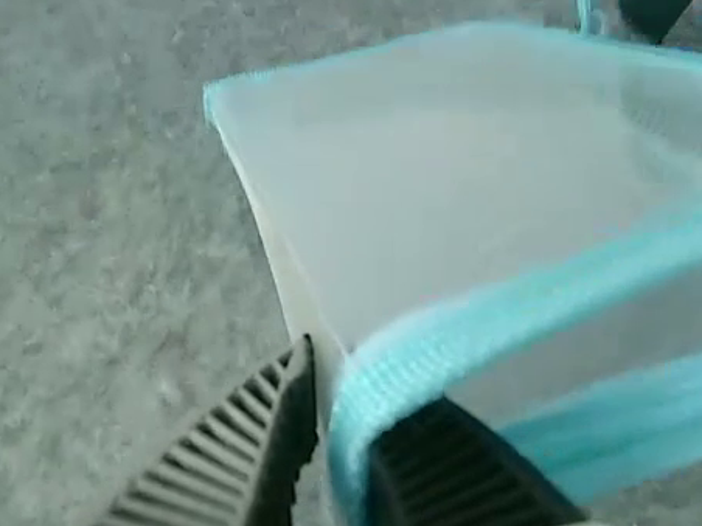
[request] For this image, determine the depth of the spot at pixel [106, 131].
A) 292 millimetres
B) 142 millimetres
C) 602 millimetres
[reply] A
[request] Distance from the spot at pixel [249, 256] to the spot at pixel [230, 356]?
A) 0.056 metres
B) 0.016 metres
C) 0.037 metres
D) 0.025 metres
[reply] C
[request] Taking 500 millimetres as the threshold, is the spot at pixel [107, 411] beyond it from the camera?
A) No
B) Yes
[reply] A
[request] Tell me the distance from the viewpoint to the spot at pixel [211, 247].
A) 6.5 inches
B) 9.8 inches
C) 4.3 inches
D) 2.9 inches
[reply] B
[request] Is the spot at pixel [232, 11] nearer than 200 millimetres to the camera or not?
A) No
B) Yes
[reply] A
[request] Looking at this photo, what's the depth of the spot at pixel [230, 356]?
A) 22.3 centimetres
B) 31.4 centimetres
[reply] A
